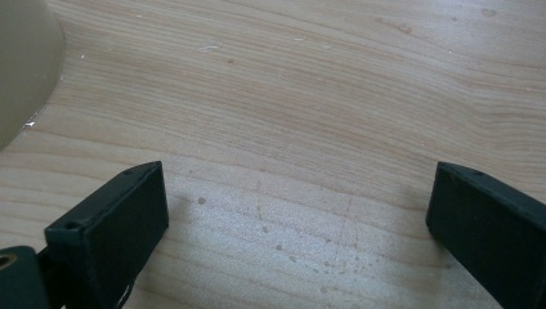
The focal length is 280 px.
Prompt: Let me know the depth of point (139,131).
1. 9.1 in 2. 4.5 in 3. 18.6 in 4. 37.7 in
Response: 2

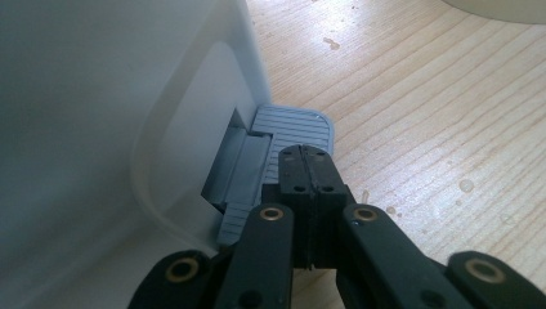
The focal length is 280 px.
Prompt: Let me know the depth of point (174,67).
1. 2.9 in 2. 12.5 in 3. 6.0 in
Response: 1

